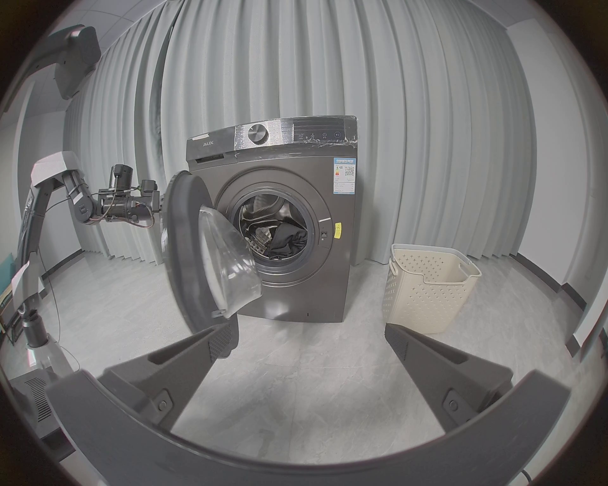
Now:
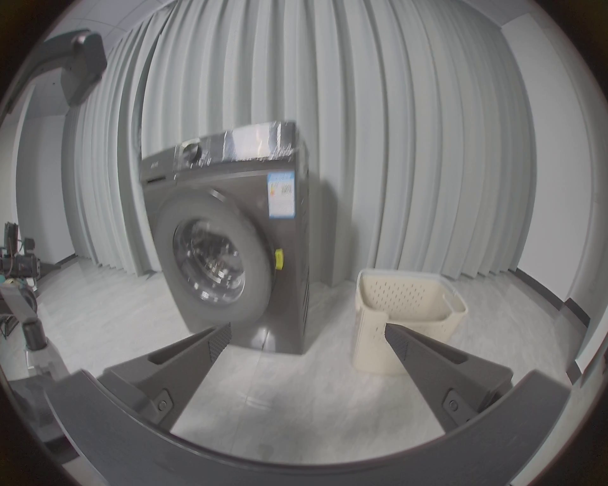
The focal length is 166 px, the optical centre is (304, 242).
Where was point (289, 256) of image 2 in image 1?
[345, 228]
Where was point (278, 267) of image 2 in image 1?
[337, 237]
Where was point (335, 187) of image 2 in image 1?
[362, 173]
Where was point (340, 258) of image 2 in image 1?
[363, 238]
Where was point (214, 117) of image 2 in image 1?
[242, 105]
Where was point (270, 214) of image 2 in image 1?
[334, 191]
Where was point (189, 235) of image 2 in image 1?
[243, 213]
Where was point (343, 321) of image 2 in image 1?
[370, 293]
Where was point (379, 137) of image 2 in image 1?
[399, 129]
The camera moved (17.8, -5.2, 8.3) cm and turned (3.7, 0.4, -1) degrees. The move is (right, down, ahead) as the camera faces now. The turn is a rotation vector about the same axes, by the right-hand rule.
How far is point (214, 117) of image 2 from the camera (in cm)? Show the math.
In image 1: (242, 105)
Lens distortion: too large to triangulate
Depth by eye ≈ 80.6 cm
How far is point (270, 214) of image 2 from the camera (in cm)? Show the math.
In image 1: (334, 191)
Lens distortion: small
Without the rotation = (334, 191) rotated by (-3.7, -0.4, 1) degrees = (333, 203)
Shift in x = 333 - 270 = 63 px
Pixels from centre = 333 - 304 = 29 px
Depth = (focal length · move right - pixels from centre · move ahead) / shift = (166 · 17.8 - 29 · 8.3) / 63 = (2954.8 - 240.7) / 63 = 2714.1 / 63 = 43.1 cm
